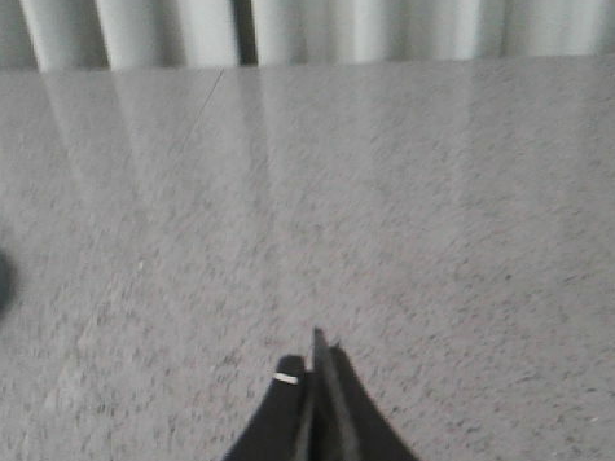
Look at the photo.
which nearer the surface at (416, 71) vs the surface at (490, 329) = The surface at (490, 329)
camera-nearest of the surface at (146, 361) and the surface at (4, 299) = The surface at (146, 361)
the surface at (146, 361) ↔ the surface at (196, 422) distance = 2.0in
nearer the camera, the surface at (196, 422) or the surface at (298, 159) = The surface at (196, 422)
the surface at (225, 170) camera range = 20.0in
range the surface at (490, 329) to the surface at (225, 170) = 10.1in
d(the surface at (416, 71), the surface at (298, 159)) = 9.5in
